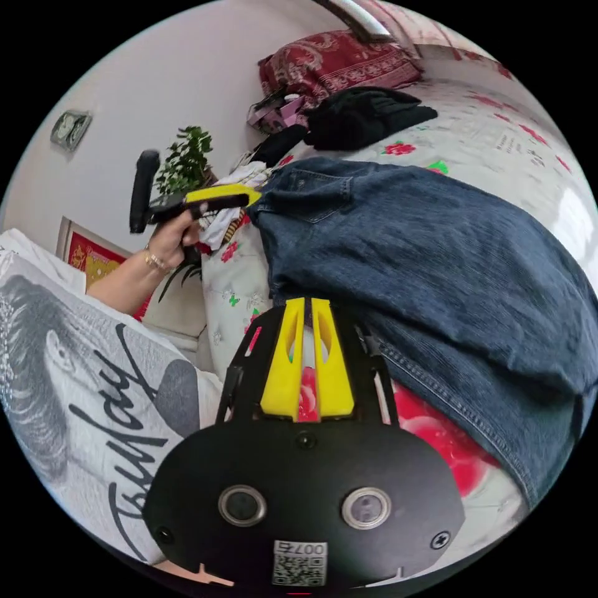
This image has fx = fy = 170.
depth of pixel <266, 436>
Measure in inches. 1.8
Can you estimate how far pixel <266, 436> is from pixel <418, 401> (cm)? 19.6
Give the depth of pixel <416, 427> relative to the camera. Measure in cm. 13.9
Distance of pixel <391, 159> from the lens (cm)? 30.3
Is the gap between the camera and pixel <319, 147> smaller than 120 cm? Yes.
